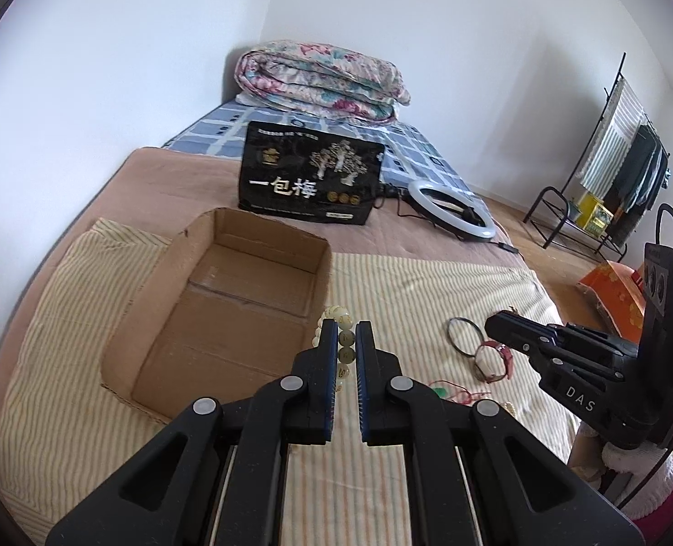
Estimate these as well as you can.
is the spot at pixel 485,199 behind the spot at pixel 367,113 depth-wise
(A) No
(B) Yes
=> B
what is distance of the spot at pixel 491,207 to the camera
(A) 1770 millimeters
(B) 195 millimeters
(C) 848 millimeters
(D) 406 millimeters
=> A
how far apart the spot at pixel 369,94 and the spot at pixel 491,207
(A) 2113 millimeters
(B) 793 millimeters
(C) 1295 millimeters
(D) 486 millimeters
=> C
